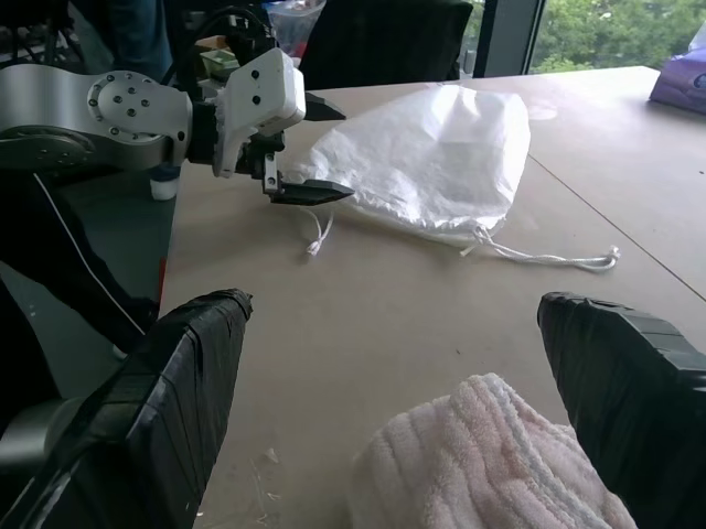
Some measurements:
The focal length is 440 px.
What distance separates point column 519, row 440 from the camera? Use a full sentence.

The distance from the camera to point column 519, row 440 comes out to 19.8 centimeters.

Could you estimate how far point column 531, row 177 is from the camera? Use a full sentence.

From the lens, point column 531, row 177 is about 43.8 centimeters away.

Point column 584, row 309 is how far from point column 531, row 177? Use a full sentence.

The straight-line distance between point column 531, row 177 and point column 584, row 309 is 39.5 centimeters.

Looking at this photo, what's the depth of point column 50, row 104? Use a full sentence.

From where the picture was taken, point column 50, row 104 is about 27.4 centimeters away.

